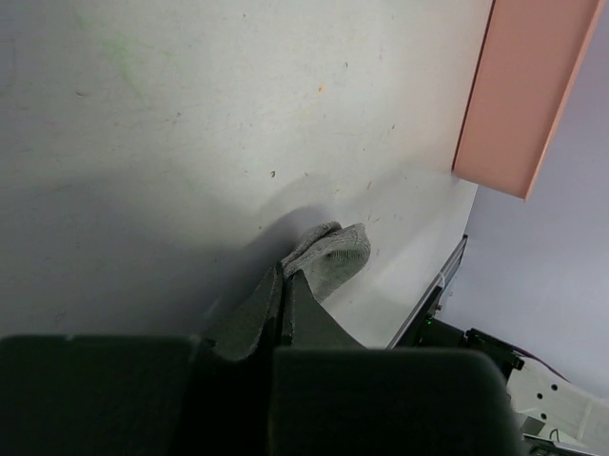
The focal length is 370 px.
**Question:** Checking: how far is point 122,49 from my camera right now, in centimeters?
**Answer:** 8.7

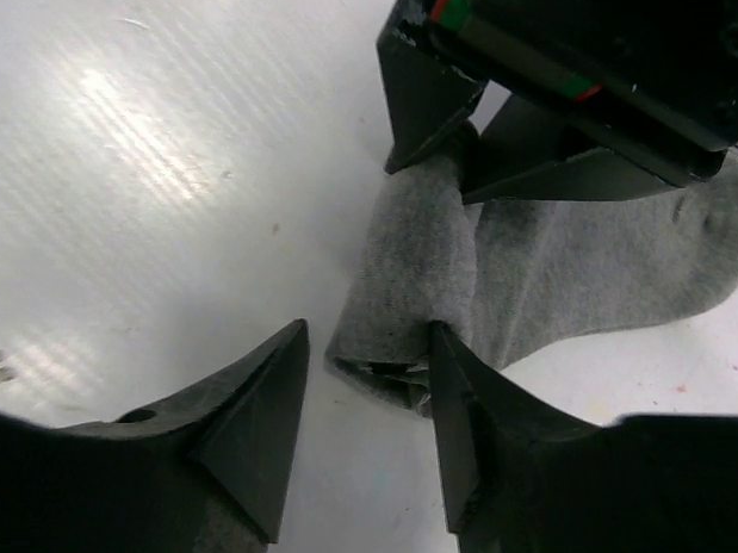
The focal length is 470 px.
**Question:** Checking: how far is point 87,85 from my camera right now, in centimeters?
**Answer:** 13.8

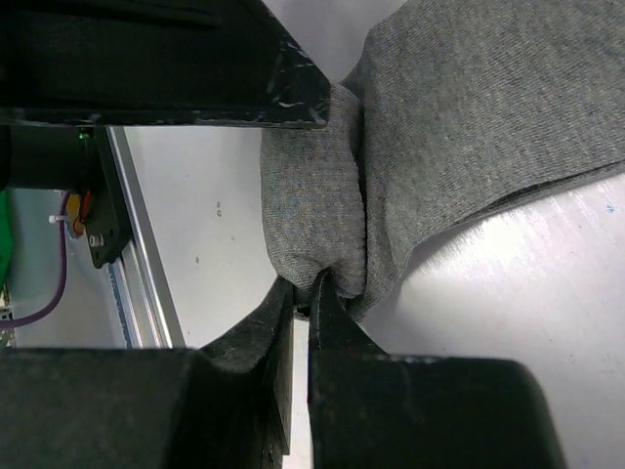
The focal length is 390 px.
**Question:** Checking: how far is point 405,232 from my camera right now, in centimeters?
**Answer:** 13.0

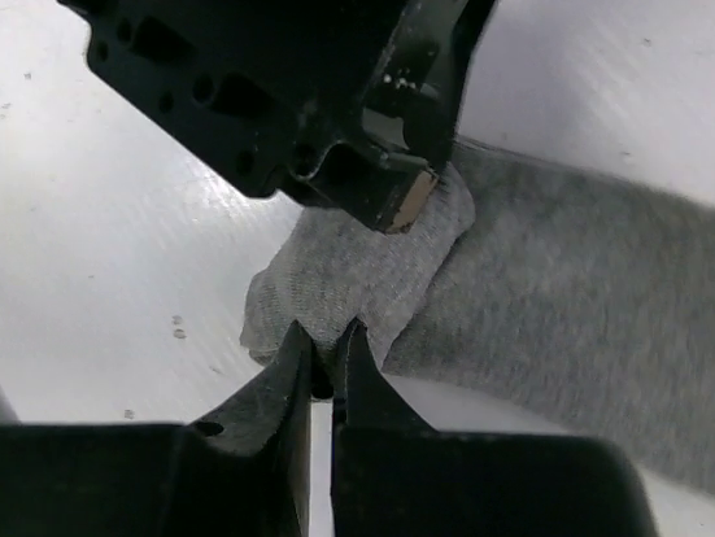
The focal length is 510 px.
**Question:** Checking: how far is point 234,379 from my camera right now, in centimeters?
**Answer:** 18.4

